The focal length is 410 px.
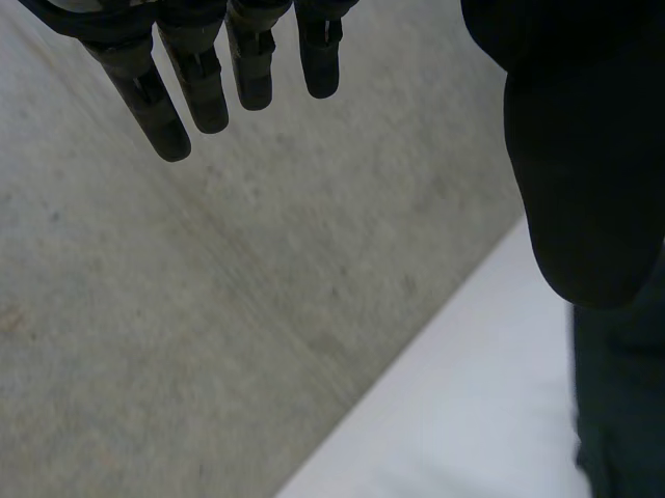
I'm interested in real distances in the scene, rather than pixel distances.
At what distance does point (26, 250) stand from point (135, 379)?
22.0cm

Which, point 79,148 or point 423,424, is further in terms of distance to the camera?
point 79,148

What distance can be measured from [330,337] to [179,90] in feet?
1.49

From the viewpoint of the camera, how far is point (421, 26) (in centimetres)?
83.7

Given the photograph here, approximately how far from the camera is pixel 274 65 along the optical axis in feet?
2.31

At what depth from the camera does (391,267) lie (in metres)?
0.70

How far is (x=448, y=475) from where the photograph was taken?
1.157ft

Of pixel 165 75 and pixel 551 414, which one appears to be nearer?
pixel 551 414

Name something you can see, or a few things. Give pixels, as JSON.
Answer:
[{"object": "cloth", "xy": [623, 416]}]

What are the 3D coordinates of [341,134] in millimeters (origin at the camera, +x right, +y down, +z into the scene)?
(14, -210, 722)

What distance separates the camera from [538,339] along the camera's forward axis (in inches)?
16.70

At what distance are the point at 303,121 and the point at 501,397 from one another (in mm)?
526

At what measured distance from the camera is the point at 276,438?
58.4 cm

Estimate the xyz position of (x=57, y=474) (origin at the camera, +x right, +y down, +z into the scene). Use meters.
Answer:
(-0.336, 0.271, 0.492)

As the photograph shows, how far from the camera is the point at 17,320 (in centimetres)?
51.0

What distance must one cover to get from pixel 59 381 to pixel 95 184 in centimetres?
26.7

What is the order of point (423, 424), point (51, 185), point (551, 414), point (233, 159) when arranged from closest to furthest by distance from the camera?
point (551, 414) → point (423, 424) → point (51, 185) → point (233, 159)

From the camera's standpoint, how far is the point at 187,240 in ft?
1.97
